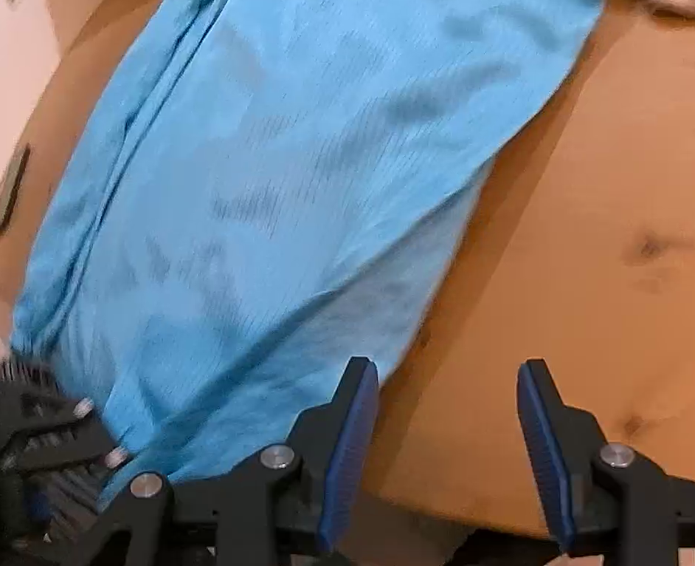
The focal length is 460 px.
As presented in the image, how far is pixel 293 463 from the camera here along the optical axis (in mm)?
80

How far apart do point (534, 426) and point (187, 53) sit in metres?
0.36

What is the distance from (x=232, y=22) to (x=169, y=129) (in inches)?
3.46

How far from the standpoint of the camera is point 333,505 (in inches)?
3.00

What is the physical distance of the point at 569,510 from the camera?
2.54 inches

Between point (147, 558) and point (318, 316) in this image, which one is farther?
point (318, 316)

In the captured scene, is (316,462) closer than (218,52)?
Yes

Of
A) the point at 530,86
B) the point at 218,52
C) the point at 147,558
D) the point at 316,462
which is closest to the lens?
the point at 147,558

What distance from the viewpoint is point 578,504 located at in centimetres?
6.5

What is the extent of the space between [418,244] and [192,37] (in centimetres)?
29.8

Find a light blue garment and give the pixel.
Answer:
(312, 114)

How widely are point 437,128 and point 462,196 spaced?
0.03m

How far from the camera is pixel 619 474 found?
2.55 inches

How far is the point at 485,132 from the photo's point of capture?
0.16 metres

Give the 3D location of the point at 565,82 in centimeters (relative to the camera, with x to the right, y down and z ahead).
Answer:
(9.5, -9.1, 17.1)

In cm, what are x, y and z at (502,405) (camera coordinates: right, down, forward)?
(5.6, 4.6, 15.6)

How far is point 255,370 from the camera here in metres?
0.18

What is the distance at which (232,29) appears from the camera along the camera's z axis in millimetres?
276
